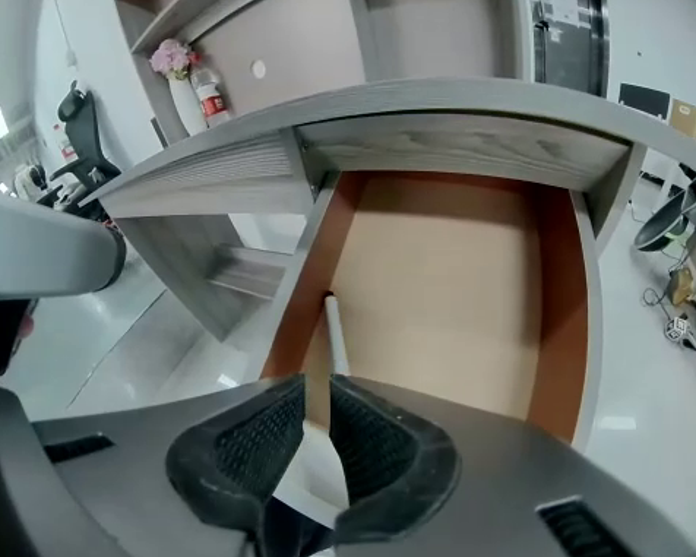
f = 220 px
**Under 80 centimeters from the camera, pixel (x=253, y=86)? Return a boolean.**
True

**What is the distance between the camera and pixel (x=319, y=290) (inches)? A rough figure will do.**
7 inches.

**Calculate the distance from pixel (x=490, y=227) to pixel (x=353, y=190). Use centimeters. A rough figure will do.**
It's about 12 centimeters.

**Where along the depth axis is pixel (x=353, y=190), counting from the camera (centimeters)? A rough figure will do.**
That's 19 centimeters.

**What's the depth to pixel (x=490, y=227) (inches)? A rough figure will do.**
About 7 inches from the camera.

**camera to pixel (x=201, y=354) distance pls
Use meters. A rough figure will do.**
Its depth is about 0.81 meters.

